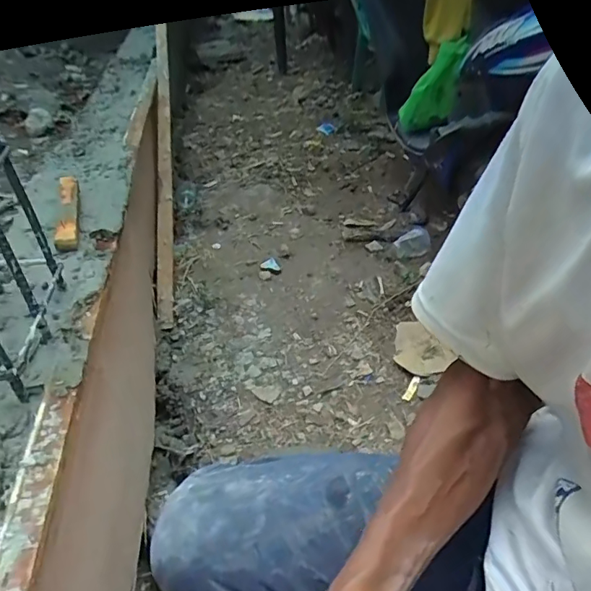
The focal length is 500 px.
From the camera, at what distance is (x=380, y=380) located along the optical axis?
0.990 m

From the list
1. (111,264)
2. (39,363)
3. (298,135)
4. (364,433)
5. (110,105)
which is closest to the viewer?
(39,363)

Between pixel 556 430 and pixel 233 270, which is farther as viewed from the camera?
pixel 233 270

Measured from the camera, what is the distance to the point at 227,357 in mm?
1051

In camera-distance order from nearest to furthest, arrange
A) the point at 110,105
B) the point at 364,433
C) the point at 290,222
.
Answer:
the point at 364,433 → the point at 110,105 → the point at 290,222

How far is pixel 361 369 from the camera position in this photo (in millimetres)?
1011

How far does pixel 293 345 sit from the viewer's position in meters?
1.081

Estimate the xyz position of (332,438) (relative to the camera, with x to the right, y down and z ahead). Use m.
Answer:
(0.066, 0.256, 0.894)

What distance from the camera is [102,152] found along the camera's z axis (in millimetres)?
1031

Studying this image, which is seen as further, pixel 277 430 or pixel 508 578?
pixel 277 430

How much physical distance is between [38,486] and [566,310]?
0.440 metres

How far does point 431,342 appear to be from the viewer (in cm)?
105.5

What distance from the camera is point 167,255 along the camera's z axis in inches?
47.84

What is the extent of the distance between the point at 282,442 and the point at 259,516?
43.0cm

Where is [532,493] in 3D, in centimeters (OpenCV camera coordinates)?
(19.5, 16.3, 41.1)

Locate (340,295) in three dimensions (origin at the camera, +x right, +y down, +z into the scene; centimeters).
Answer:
(10.8, 0.1, 120.3)

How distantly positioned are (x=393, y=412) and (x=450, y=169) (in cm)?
52.3

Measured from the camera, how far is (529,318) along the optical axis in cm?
32.1

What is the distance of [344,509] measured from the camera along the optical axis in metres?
0.464

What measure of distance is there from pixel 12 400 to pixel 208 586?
0.942 ft

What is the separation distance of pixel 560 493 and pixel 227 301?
882mm

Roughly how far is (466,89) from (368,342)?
564 mm

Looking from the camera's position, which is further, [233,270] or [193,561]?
[233,270]
